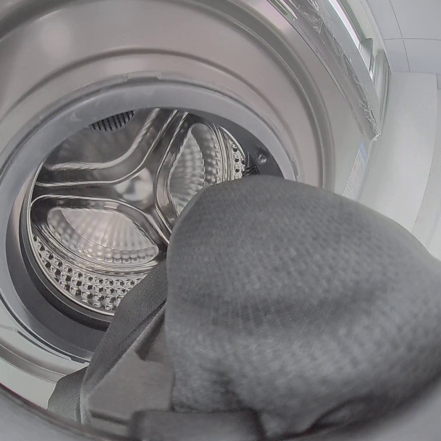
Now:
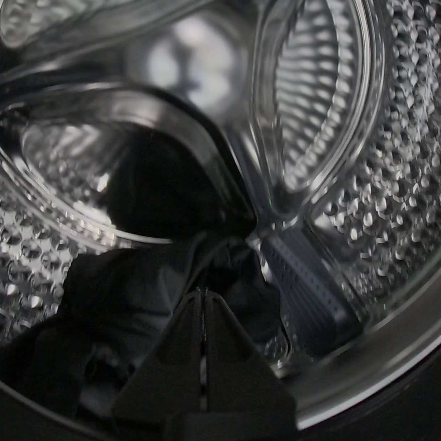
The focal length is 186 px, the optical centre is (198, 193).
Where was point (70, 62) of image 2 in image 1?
[84, 185]
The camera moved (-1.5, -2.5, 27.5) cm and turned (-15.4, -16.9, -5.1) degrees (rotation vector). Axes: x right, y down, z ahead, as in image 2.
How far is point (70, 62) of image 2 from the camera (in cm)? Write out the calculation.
Same point in image 1: (84, 185)
Lens distortion: too large to triangulate
Depth ≈ 11.7 cm
